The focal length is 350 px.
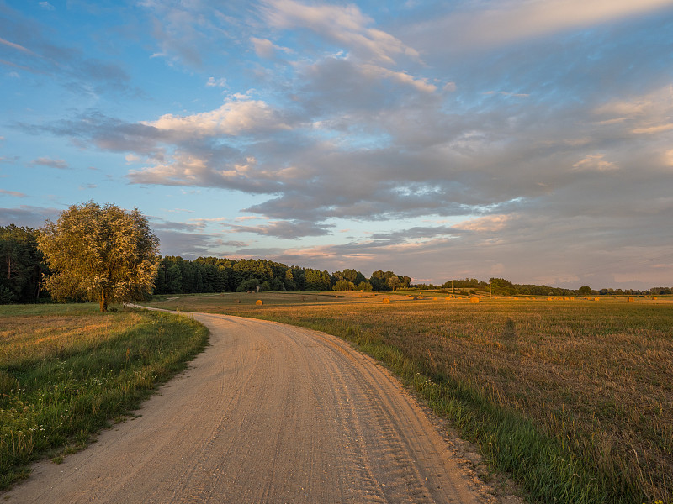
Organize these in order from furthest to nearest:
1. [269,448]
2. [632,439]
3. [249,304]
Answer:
1. [249,304]
2. [632,439]
3. [269,448]

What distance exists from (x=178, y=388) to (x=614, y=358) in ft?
51.1

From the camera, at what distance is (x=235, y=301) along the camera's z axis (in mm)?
70562

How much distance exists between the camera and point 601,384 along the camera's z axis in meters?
10.3

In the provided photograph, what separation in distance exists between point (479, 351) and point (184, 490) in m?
14.2

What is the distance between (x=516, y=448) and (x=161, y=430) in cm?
574

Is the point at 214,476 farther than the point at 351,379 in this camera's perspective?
No

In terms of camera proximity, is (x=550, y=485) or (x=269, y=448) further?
(x=269, y=448)

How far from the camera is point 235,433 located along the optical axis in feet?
19.2

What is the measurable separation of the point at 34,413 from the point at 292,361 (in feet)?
21.7

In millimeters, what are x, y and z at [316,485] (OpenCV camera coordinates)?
(-238, 2819, 4258)

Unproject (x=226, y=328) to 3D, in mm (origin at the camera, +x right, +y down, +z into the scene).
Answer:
(-6986, 4845, 22516)

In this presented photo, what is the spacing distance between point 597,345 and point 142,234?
3686cm

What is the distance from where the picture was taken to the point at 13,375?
9.50 m

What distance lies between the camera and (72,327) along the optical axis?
2080 cm

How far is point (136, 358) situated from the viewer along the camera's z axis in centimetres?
1219

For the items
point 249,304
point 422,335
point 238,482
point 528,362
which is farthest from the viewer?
point 249,304

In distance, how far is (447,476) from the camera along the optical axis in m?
4.57

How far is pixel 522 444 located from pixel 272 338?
1325 cm

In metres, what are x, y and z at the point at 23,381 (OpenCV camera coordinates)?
(-7.95, 3.30, 8.98)

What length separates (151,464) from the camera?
483 centimetres

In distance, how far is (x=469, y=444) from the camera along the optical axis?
18.6 ft

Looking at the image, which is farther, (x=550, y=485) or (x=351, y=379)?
(x=351, y=379)
